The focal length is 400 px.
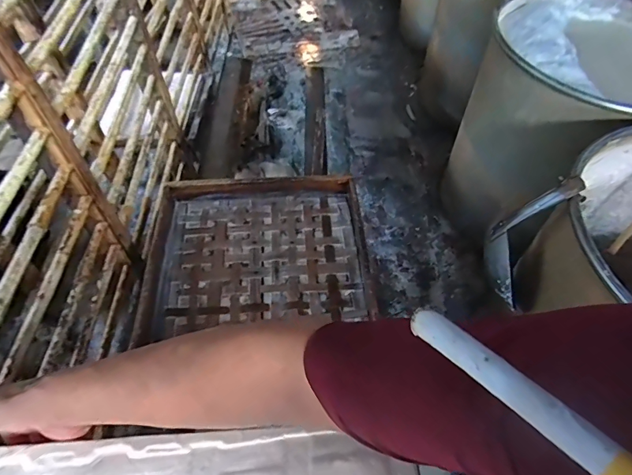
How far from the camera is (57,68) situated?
1.55m

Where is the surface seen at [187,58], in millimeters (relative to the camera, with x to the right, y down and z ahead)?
(-577, -809, 1978)

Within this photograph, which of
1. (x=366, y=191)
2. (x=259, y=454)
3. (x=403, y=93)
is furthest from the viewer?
(x=403, y=93)

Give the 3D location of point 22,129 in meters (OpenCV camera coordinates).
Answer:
(-0.609, -0.222, 0.934)

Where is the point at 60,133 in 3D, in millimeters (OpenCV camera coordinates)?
(-547, -219, 954)

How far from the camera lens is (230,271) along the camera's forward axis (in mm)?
1031

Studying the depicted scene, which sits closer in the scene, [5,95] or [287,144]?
[5,95]

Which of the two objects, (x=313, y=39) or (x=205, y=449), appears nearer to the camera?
(x=205, y=449)

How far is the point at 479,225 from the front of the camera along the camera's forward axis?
5.051 feet

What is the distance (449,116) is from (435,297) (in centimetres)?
105.3

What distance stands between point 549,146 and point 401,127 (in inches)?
44.16

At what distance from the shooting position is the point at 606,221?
1.28m

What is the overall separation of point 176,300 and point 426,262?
1.10m

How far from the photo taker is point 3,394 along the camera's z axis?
0.39 metres

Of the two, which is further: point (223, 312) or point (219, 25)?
point (219, 25)

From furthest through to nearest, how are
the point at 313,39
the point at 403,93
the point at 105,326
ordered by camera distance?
the point at 403,93 > the point at 313,39 > the point at 105,326

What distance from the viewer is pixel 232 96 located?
5.072 ft

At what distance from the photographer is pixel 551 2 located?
1484mm

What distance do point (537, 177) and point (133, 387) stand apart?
1346mm

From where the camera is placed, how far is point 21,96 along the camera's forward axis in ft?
2.82

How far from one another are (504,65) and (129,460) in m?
1.38

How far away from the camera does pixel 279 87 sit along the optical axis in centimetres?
236.0

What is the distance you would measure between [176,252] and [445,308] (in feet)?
3.44
